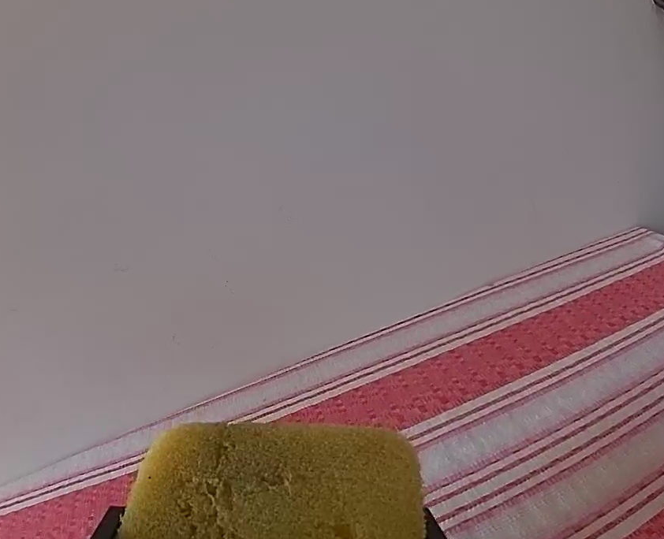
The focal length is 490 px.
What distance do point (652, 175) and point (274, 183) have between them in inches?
13.77

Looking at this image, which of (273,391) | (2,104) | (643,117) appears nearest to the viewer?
(2,104)

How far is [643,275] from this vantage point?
1.008ft

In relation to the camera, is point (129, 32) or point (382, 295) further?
point (382, 295)

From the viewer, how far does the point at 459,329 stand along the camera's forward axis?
1.003 feet

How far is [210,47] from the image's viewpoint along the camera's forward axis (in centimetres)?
24.4

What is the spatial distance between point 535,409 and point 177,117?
0.242 meters

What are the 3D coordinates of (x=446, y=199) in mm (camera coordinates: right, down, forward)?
(77, -49, 320)

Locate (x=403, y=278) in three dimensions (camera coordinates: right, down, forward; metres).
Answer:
(0.049, 0.005, 0.329)

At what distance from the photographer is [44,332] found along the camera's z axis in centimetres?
26.0

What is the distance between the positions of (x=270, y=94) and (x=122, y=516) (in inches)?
9.22

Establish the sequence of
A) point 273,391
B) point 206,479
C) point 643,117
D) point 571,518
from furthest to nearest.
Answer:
1. point 643,117
2. point 273,391
3. point 571,518
4. point 206,479

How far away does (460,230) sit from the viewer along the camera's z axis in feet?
1.082

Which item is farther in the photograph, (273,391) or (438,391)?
(273,391)

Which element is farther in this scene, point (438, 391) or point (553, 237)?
point (553, 237)

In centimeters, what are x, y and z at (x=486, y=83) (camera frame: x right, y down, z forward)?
(10.5, -13.0, 30.1)

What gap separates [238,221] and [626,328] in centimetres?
24.5

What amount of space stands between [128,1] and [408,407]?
0.269 metres

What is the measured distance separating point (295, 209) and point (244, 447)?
0.677ft

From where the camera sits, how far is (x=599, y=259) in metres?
0.342

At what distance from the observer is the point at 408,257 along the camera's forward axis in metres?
0.325

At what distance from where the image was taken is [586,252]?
356mm

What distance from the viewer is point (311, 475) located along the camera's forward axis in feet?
0.307
